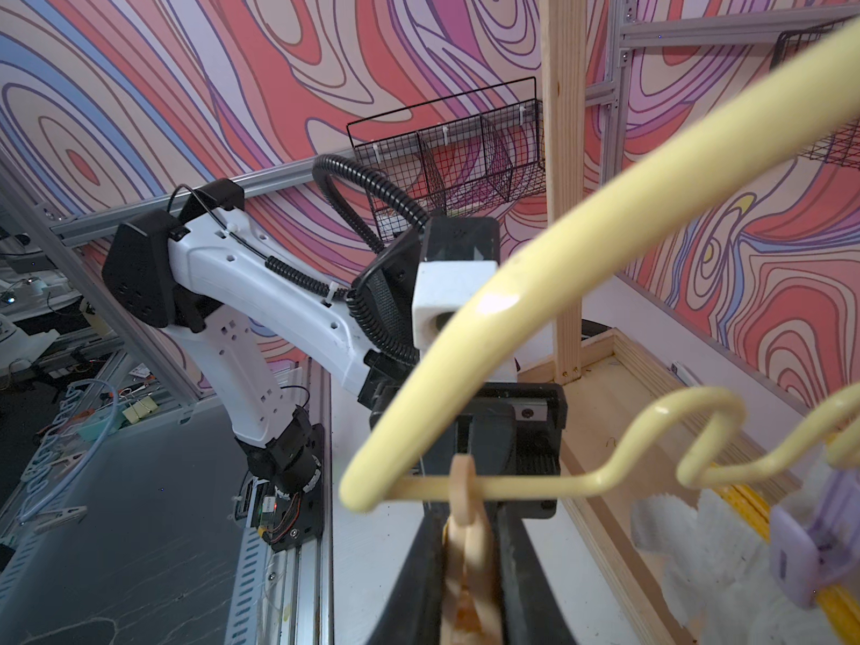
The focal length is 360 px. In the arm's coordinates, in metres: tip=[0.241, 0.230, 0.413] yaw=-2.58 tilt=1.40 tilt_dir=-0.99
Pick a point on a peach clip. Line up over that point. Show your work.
Peach clip: pixel (466, 485)
Spot straight below the gripper: (477, 527)
Offset right in the picture ≈ -0.001 m
Offset up in the picture ≈ -0.002 m
Picture right, in the arm's axes = (cos(yaw), sin(yaw)) = (cos(-2.58), sin(-2.58)) = (-0.846, -0.533)
Picture up, in the arm's axes = (-sin(yaw), cos(yaw)) = (0.533, -0.846)
Move = offset right * picture right + offset up * picture up = -0.001 * (-0.846, -0.533) + (-0.002) * (0.533, -0.846) = (0.000, 0.002) m
New position = tip + move = (0.241, 0.230) + (0.000, 0.002) = (0.241, 0.232) m
Length of the move = sqrt(0.000^2 + 0.002^2) = 0.002 m
Already lined up (within 0.02 m)? 0.002 < 0.02, so yes
